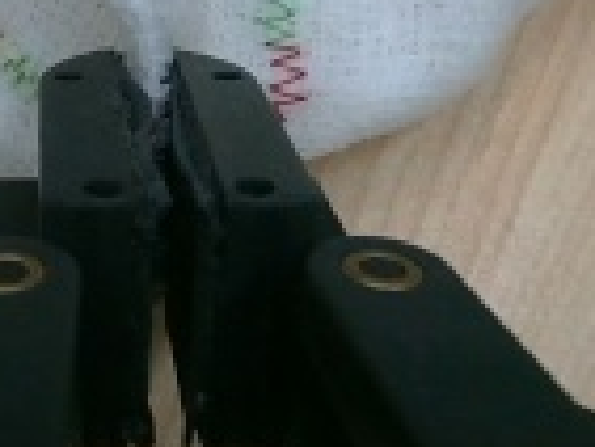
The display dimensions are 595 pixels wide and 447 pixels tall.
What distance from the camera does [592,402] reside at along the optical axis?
12.1 centimetres

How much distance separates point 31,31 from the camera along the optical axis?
104 millimetres

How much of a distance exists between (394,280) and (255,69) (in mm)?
36

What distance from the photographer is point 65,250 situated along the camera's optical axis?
7.9cm

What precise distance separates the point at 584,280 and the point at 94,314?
0.226 feet

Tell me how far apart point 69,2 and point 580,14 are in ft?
0.24

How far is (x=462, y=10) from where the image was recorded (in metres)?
0.11

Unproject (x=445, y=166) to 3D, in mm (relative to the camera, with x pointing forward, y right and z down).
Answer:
(126, 18, -8)

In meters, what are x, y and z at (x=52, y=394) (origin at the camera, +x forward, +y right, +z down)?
(0.061, -0.016, 0.012)

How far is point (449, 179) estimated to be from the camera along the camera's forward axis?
126 mm

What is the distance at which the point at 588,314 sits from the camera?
0.409 ft

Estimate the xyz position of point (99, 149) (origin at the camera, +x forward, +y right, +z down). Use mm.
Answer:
(86, -19, -7)

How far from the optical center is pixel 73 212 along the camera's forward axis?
7.8 cm

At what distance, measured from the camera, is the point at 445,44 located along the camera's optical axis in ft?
0.35

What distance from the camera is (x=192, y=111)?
0.09m

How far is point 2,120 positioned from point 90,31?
0.01 m
